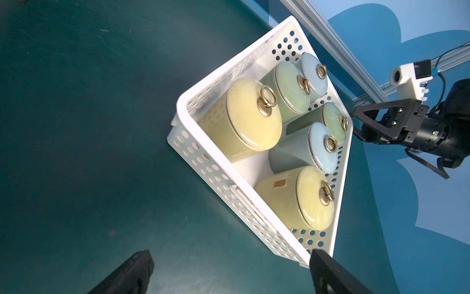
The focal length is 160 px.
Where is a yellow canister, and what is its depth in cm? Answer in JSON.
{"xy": [242, 123], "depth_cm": 16.7}
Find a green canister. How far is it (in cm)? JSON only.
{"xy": [284, 79], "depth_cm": 23.3}
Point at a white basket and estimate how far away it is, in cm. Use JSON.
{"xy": [232, 180], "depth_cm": 15.9}
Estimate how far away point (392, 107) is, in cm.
28.2
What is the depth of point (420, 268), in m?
0.496
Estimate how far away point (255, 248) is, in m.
0.246
